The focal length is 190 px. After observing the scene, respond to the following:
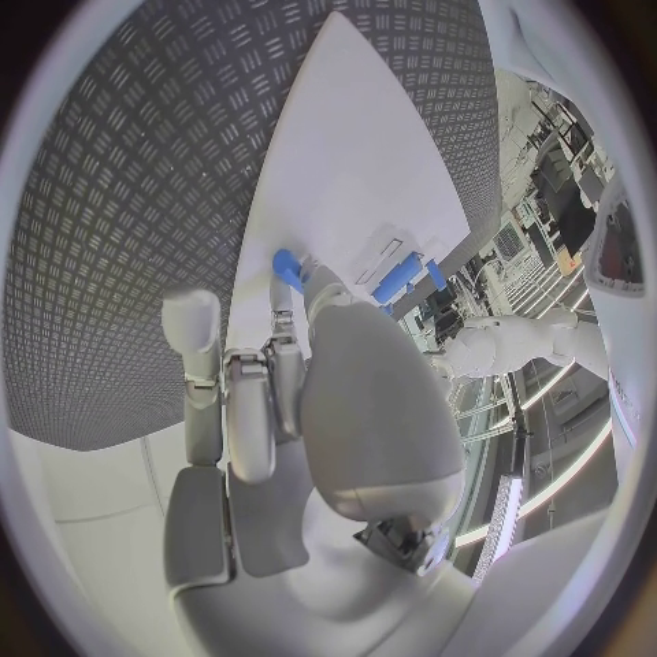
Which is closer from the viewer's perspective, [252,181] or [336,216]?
[252,181]

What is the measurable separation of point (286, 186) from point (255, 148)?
22 mm

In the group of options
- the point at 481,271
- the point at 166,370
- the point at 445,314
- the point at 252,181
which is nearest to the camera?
the point at 252,181

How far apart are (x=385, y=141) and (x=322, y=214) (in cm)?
5.0

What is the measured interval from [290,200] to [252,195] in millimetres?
20

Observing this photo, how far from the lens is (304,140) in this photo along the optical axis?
6.3 centimetres

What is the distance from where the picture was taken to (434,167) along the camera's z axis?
0.10 meters

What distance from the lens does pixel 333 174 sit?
3.30 inches

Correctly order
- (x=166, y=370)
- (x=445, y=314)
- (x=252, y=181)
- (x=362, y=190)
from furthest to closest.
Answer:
(x=445, y=314)
(x=166, y=370)
(x=362, y=190)
(x=252, y=181)

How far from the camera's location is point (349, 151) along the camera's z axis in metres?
0.08

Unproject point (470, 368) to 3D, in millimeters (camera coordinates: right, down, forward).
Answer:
(324, 72, 322)

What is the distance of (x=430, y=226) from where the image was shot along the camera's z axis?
177 millimetres

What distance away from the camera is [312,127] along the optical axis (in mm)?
60

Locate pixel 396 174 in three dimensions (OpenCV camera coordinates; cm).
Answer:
(4.9, -8.1, 10.0)

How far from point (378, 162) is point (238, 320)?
143mm

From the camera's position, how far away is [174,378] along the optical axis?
175 mm

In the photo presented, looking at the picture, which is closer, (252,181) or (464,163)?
(252,181)

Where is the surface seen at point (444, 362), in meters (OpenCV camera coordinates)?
(0.278, 0.063, 0.363)

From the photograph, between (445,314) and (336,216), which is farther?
(445,314)

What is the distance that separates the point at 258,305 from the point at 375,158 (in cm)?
12.2

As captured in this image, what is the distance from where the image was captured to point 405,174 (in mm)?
102

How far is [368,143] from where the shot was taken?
0.07 m

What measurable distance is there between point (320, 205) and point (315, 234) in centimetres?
1.9
